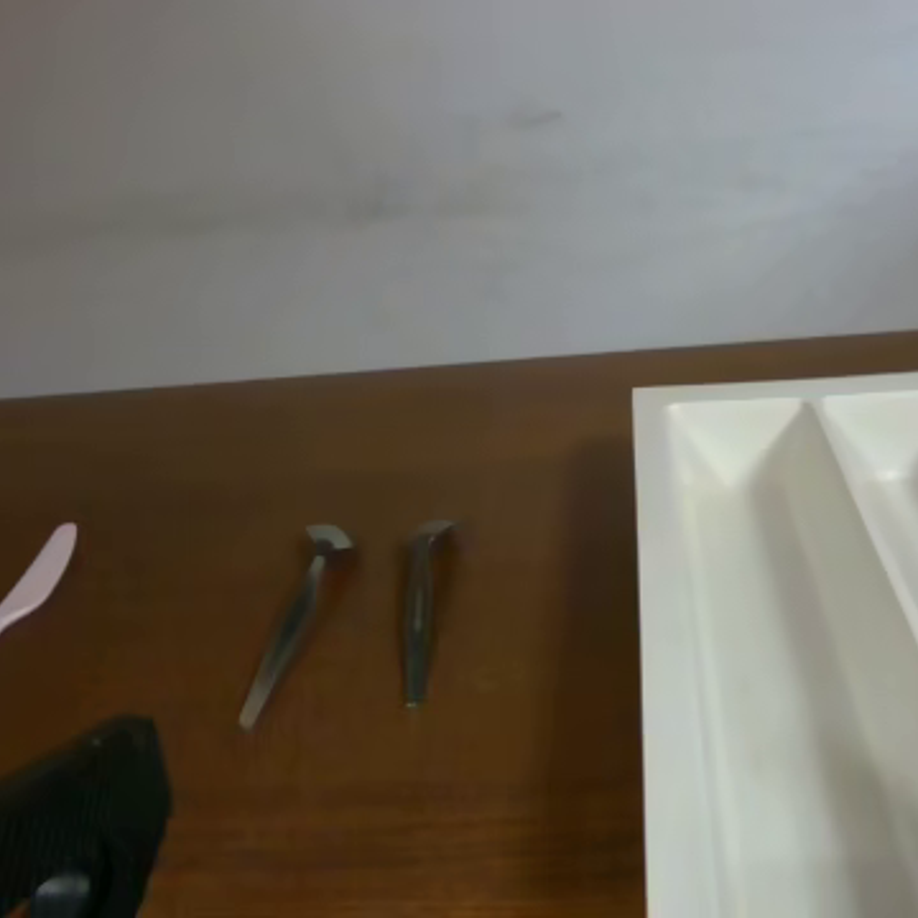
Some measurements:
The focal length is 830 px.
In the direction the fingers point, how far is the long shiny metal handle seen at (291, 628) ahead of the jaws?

9.1 in

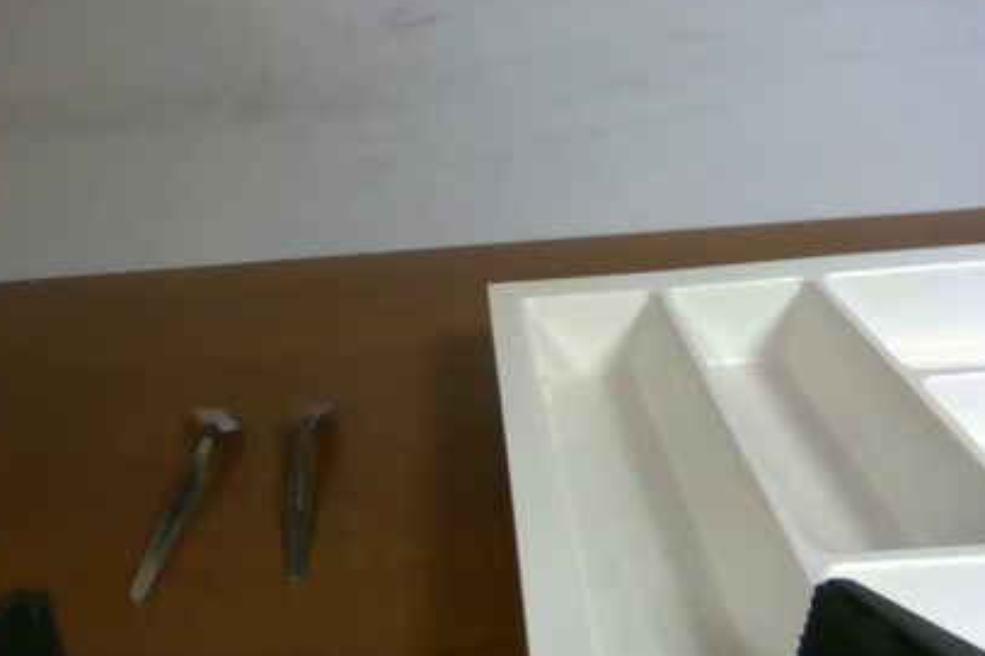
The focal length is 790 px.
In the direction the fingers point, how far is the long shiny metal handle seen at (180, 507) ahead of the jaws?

9.3 in

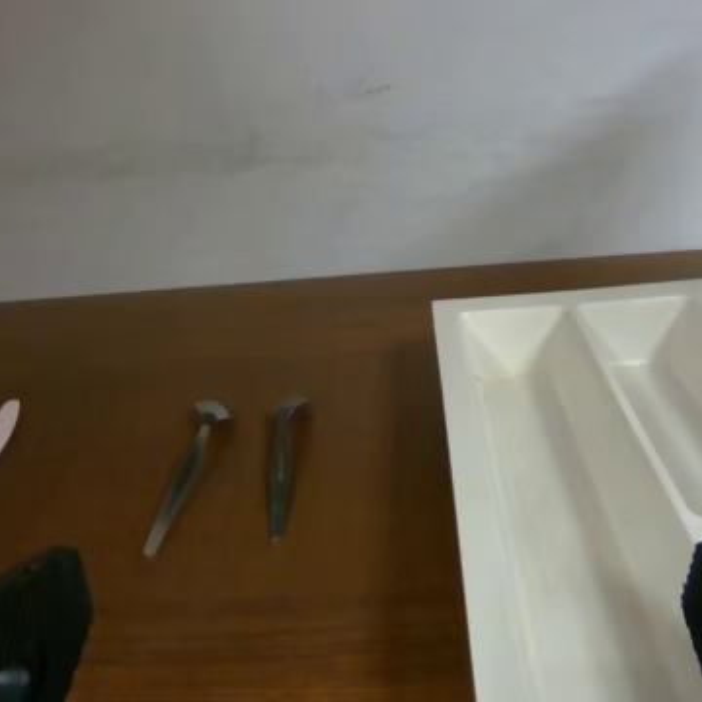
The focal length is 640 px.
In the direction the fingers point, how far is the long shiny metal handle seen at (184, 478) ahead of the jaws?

9.1 in

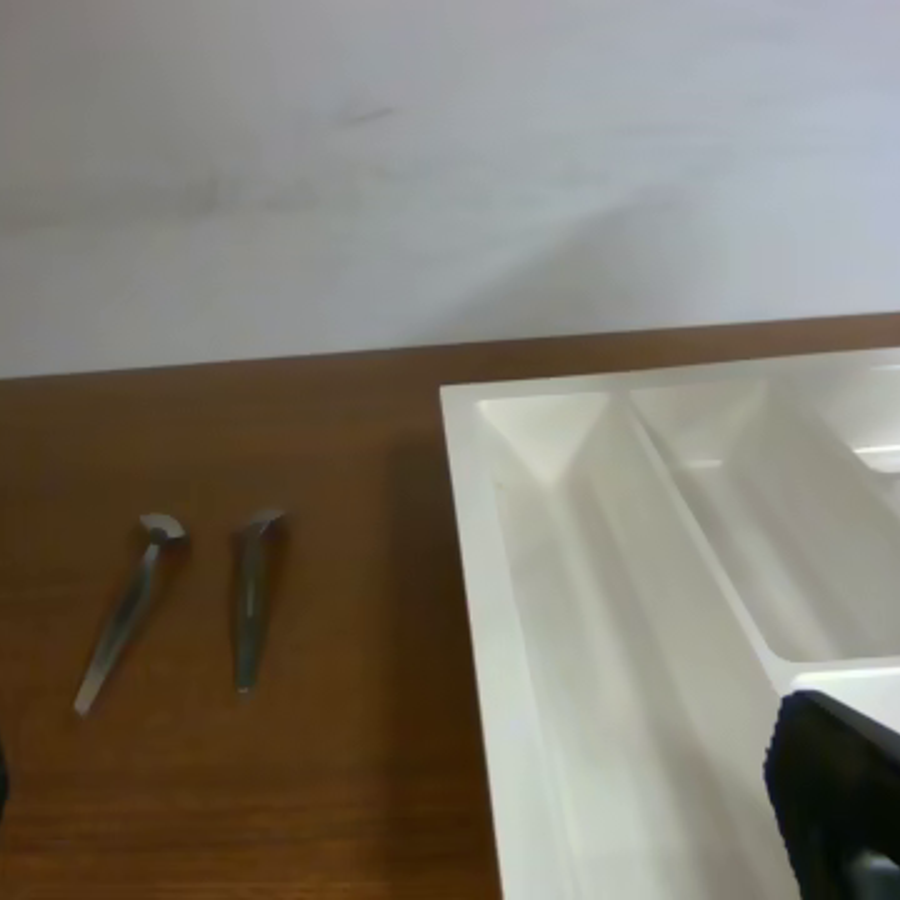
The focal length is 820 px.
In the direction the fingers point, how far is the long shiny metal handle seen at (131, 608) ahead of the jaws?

9.4 in

